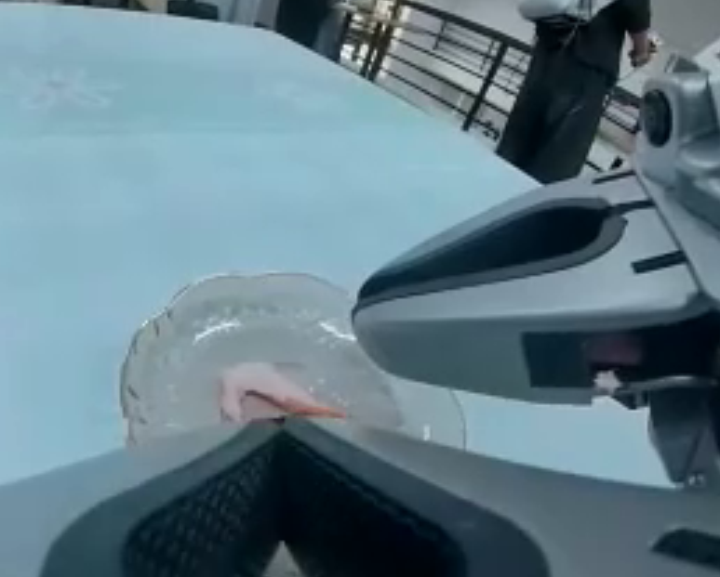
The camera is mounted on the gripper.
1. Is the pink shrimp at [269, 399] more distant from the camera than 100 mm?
yes
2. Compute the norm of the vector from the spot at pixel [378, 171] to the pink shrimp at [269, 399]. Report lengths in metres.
Somewhere around 0.357 m.
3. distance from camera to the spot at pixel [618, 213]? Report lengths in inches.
Around 4.7 in.
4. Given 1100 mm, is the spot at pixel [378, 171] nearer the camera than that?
yes
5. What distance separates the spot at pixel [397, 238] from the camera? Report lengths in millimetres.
It's 392 mm away.
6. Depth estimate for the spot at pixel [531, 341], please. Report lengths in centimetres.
About 10.5 cm from the camera.
